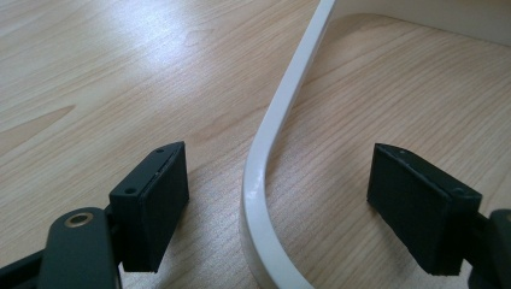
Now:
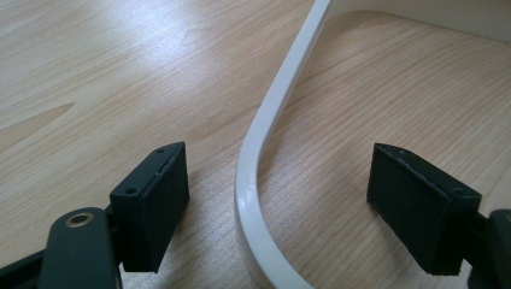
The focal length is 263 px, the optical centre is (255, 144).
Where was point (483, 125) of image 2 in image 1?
[485, 128]
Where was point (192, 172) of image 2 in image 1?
[195, 175]
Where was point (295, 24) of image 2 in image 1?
[297, 26]
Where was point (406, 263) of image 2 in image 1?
[411, 265]
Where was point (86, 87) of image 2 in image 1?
[87, 89]
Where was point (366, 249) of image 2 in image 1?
[372, 252]
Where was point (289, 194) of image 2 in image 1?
[294, 197]
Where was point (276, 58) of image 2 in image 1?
[279, 60]
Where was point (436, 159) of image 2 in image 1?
[439, 162]
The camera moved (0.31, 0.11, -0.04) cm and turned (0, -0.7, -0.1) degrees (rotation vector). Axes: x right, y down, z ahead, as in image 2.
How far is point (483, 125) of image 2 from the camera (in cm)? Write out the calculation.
Match in image 1: (485, 128)
Lens distortion: small
With the camera's turn undone = (485, 128) rotated by (0, 0.7, 0.1) degrees = (491, 128)
Disparity in x = 491 − 483 = 8 px, too small to triangulate
Estimated depth ≈ 12.1 cm
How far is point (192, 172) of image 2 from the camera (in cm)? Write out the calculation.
Match in image 1: (195, 175)
Lens distortion: small
With the camera's turn undone = (195, 175) rotated by (0, 0.7, 0.1) degrees = (198, 175)
Disparity in x = 198 − 192 = 6 px, too small to triangulate
Estimated depth ≈ 11.0 cm
